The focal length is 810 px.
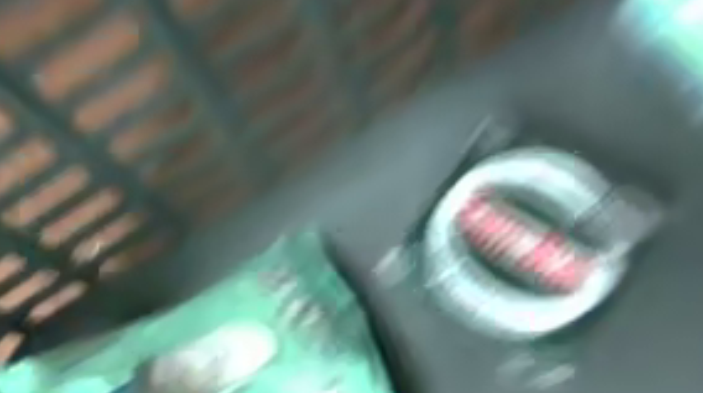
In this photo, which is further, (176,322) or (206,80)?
(176,322)

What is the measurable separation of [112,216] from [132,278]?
5.1 centimetres

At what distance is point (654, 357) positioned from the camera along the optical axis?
0.28 m

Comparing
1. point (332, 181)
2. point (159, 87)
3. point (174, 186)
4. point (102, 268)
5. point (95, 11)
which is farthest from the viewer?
point (332, 181)

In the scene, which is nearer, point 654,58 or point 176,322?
point 176,322

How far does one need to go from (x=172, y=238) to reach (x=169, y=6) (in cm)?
12.8

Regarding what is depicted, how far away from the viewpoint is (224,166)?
0.25 meters

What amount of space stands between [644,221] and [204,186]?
0.14m

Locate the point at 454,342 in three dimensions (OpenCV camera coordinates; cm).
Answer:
(3.3, 5.0, 28.8)

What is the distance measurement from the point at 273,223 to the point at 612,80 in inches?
4.96

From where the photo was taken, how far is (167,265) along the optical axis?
0.29 metres

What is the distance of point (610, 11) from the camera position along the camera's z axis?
301 mm

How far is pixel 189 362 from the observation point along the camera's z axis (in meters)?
0.25

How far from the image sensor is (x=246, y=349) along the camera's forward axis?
25.3 cm

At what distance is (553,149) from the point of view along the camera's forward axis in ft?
0.97

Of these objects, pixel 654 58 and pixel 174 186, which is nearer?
pixel 174 186

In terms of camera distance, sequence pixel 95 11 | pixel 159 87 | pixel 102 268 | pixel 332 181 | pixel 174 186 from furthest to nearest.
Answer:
pixel 332 181, pixel 102 268, pixel 174 186, pixel 159 87, pixel 95 11

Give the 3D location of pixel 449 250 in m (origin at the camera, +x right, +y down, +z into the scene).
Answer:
(0.030, 0.018, 0.272)

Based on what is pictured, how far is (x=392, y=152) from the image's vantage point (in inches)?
11.71

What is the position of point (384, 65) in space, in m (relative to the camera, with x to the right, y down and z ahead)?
(0.009, -0.040, 0.256)

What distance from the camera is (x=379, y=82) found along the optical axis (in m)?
0.26

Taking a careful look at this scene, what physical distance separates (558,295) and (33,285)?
0.17 m

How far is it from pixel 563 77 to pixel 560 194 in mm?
47
